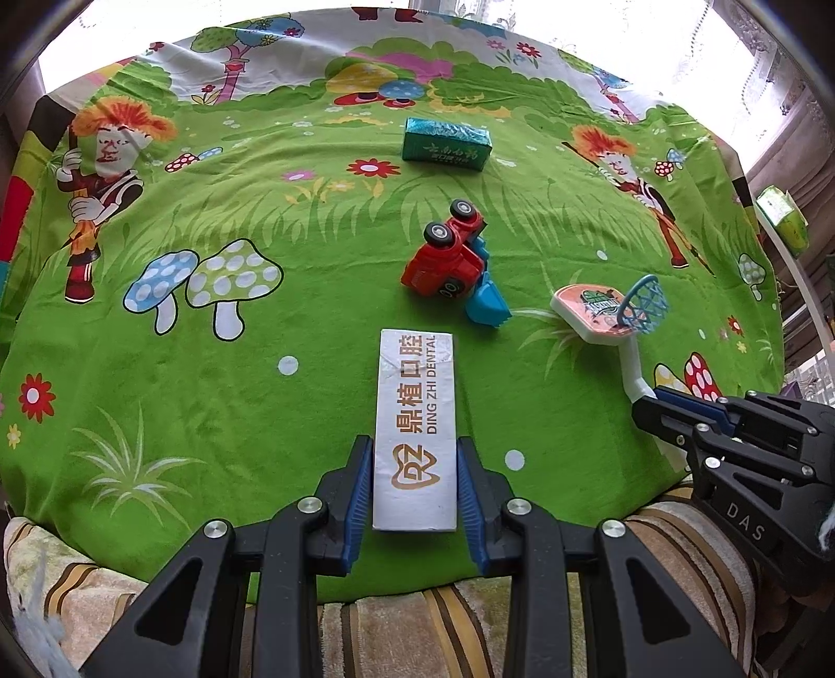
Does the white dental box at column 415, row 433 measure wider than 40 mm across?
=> nope
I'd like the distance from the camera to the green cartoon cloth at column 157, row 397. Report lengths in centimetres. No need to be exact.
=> 12 cm or so.
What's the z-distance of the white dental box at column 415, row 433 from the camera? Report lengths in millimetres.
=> 116 mm, roughly.
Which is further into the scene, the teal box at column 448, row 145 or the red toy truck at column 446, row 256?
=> I think the teal box.
